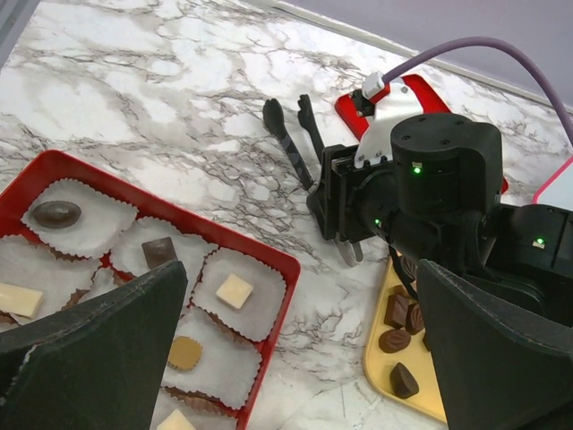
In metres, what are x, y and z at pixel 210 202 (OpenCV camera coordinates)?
(-0.083, -0.013, 0.439)

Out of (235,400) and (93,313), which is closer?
(93,313)

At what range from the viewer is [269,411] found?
0.35 m

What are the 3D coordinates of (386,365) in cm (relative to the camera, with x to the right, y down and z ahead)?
(10.7, 16.1, 40.3)

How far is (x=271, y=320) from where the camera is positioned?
0.39 metres

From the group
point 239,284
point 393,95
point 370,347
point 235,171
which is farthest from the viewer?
point 235,171

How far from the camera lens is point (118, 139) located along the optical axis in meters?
0.44

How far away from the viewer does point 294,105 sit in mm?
546

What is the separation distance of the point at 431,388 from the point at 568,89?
2.410 ft

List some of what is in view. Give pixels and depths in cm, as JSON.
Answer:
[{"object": "tan round", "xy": [185, 352], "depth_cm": 34.1}, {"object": "white square", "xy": [234, 290], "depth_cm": 37.8}]

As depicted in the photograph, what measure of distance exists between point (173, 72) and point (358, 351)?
1.341 ft

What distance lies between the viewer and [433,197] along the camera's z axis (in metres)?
0.26

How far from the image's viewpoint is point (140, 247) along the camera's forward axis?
37.7 centimetres

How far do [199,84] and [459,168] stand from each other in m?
0.38

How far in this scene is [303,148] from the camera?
514 millimetres

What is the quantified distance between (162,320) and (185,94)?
0.42 meters

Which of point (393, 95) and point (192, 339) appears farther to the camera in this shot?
point (192, 339)

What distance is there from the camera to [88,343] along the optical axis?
88 mm
